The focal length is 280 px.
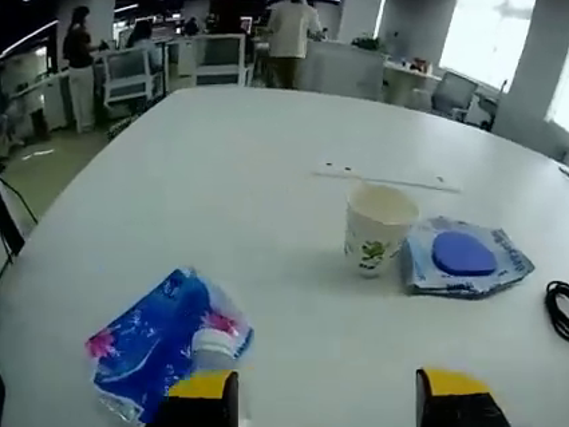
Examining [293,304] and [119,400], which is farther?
[293,304]

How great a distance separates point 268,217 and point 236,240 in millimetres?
57

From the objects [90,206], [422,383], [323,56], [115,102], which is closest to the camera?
[422,383]

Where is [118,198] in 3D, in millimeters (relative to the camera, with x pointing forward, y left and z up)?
(383, 258, 30)

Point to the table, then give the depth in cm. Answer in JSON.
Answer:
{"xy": [225, 185], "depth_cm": 41.8}

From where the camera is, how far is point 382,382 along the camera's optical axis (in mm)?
197

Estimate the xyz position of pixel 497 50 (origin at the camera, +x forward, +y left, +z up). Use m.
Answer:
(2.342, -2.490, 2.194)

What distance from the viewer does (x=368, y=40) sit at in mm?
3034

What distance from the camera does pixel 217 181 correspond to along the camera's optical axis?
1.398 feet

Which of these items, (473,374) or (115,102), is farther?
(115,102)

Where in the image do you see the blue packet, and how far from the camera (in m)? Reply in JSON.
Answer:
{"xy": [158, 339], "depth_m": 0.189}

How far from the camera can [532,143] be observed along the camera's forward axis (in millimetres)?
1217

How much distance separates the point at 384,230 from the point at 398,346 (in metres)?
0.11

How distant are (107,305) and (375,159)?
505mm

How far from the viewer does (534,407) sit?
0.15m

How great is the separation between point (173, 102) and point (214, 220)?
0.62 metres

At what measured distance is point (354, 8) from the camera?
4514mm

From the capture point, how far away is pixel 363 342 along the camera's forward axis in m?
0.23

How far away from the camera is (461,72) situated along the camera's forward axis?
3.14m
